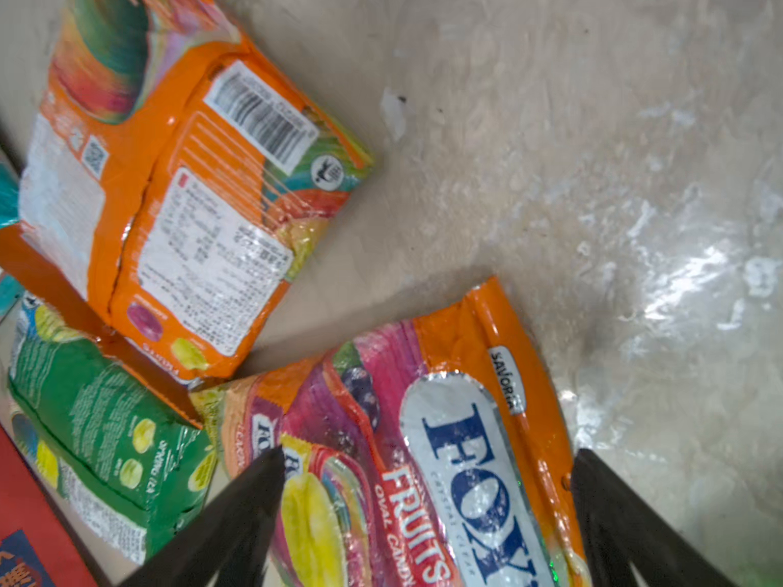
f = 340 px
(1) If air were blown at the orange pouch @ x=192, y=174 from the outside inward toward the photo's middle, which way would the orange pouch @ x=192, y=174 be pushed, right or left? Return JSON.
Solution: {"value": "right"}
(2) If I tell the robot to shift its gripper leftward in the camera frame, will that help it reach the green pouch @ x=108, y=445? Return JSON.
Solution: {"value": "yes"}
